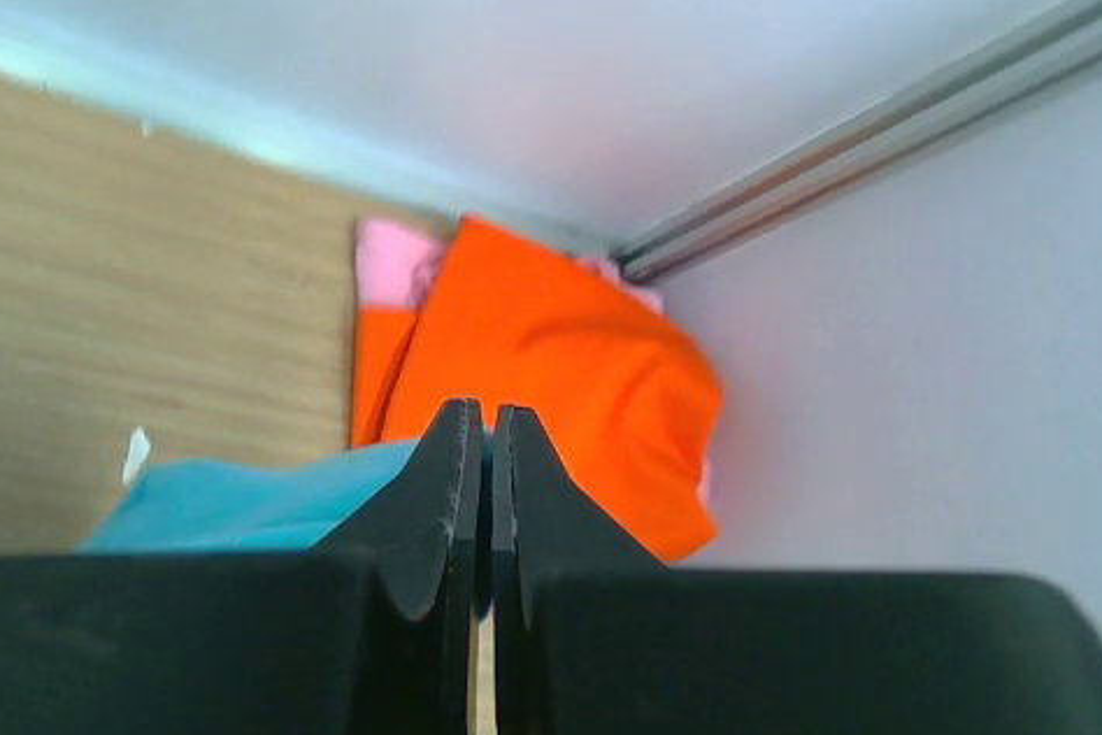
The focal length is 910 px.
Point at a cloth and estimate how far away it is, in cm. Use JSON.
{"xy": [494, 319], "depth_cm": 54.5}
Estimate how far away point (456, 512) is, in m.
0.095
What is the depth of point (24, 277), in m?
0.469
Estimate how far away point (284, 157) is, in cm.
58.6
